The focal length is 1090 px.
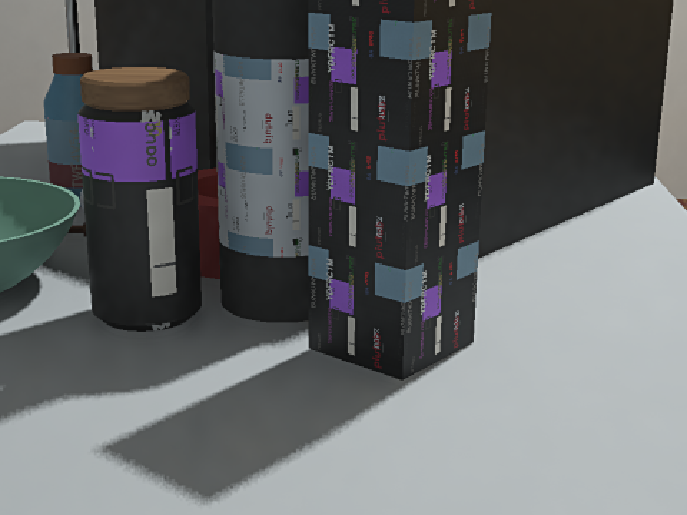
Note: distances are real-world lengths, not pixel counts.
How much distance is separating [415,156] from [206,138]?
1.145ft

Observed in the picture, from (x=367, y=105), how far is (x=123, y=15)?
1.722ft

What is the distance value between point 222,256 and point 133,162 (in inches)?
3.52

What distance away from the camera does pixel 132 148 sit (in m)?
0.571

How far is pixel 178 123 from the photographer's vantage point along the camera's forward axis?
579 mm

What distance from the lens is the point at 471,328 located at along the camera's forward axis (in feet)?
1.944

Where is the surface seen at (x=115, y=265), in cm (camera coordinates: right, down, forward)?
(-12.4, 0.4, 59.3)

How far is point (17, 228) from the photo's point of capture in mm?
725

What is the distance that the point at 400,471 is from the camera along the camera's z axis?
0.462m

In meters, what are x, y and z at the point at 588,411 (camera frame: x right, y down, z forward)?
(0.118, 0.074, 0.519)

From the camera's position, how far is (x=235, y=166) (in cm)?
60.5

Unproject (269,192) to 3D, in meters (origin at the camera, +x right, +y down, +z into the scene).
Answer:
(-0.041, -0.036, 0.600)

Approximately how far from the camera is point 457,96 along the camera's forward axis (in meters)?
0.534

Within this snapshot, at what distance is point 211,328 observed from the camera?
2.019 feet

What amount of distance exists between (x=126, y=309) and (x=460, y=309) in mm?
183

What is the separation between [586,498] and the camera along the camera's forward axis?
44.2 cm
